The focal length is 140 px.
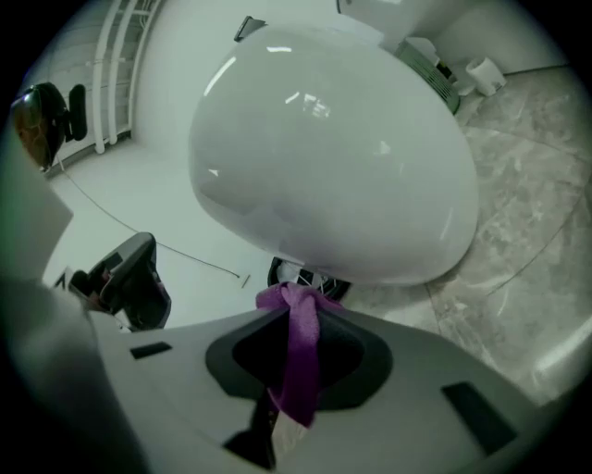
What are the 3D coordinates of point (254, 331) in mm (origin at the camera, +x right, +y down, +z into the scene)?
(-24, 49, 63)

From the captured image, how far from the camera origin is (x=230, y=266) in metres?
0.687

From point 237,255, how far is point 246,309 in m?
0.304

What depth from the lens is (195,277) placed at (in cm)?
56.5

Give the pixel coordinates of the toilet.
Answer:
[333, 158]

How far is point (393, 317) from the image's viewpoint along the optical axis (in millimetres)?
257

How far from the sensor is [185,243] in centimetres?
63.4

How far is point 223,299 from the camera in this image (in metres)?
0.570

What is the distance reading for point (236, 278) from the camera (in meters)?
0.663

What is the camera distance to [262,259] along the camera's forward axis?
2.622ft

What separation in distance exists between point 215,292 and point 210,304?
6.2 cm

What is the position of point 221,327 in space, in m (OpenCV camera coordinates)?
(-0.043, 0.048, 0.061)

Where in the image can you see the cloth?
(298, 356)

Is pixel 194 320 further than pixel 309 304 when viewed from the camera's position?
Yes

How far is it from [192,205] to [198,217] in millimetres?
129

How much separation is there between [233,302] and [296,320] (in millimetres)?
631

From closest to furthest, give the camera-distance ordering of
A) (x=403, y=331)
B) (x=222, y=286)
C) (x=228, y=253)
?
(x=403, y=331) → (x=222, y=286) → (x=228, y=253)

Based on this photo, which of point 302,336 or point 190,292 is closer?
point 302,336

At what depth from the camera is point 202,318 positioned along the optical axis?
0.477 metres
